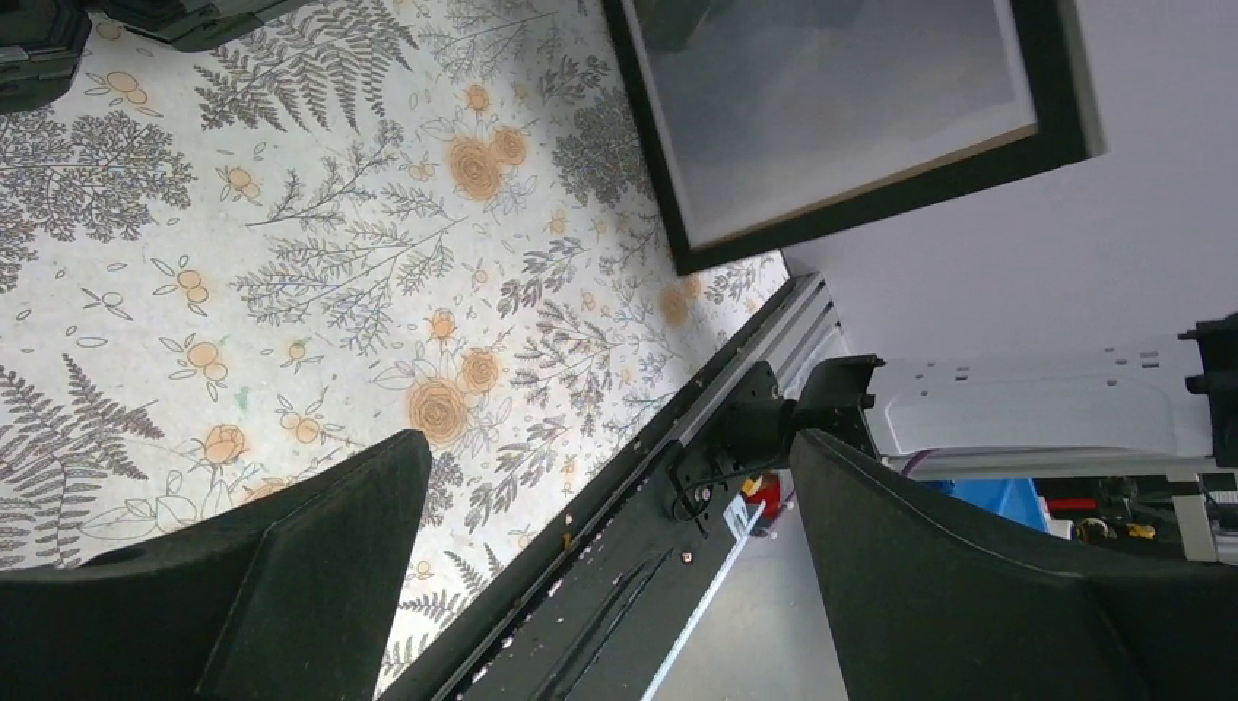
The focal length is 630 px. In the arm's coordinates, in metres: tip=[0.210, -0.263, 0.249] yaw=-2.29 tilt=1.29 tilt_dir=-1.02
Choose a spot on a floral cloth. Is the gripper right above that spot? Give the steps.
Floral cloth: pixel (333, 240)
Where the gripper would land: (267, 487)
Error right in the image ≈ 0.013 m
Error up in the image ≈ 0.137 m
Image right, in the arm's axes = (cos(yaw), sin(yaw)) = (cos(-2.29), sin(-2.29)) = (-0.659, -0.752)
Image up, in the arm's axes = (-sin(yaw), cos(yaw)) = (0.752, -0.659)
Move = error right × image right + error up × image up = 0.013 × (-0.659, -0.752) + 0.137 × (0.752, -0.659) = (0.094, -0.100) m
Target = tip + move = (0.210, -0.263) + (0.094, -0.100) = (0.304, -0.363) m
Length of the move = √(0.094² + (-0.100)²) = 0.137 m
Lined up (within 0.02 m)? 0.137 ≥ 0.02, so no
